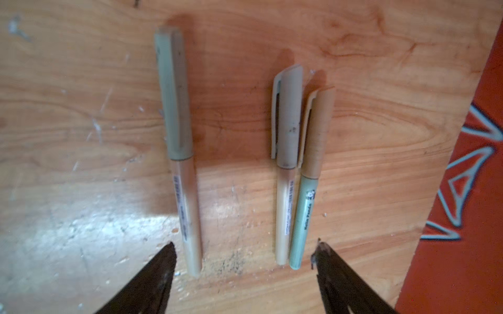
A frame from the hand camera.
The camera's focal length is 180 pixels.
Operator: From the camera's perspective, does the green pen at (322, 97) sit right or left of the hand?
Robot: right
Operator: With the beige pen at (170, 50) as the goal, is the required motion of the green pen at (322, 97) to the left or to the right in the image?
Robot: left
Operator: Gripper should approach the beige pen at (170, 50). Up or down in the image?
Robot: up
